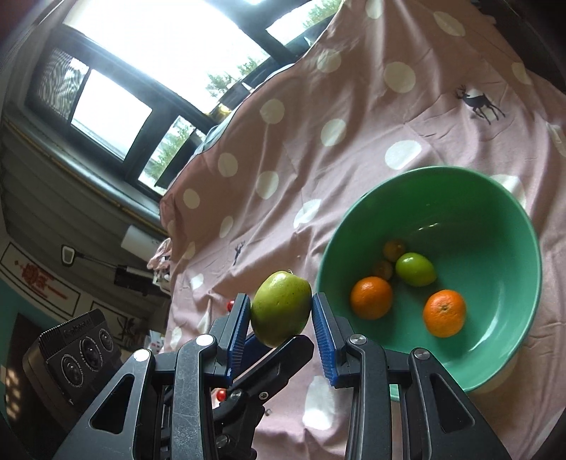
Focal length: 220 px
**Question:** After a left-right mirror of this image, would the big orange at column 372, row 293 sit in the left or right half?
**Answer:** left

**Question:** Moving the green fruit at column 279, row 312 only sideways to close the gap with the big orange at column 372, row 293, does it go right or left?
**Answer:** right

